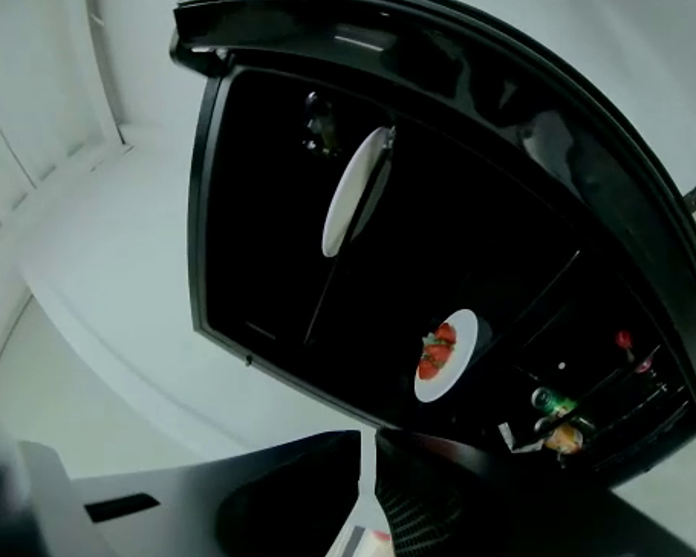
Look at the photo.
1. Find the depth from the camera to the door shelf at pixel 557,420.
24.8 centimeters
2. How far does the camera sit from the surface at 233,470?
5.0 centimeters
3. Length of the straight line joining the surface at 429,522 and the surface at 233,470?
7.0 centimeters
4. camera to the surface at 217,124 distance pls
19.0 centimeters
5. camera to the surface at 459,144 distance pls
15.8 centimeters
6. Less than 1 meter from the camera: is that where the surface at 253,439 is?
yep
